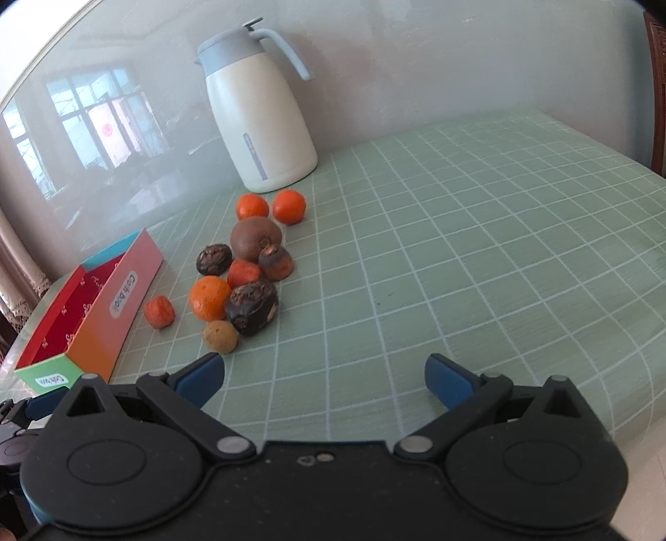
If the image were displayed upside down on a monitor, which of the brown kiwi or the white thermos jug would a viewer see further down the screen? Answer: the white thermos jug
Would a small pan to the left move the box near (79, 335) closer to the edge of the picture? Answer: no
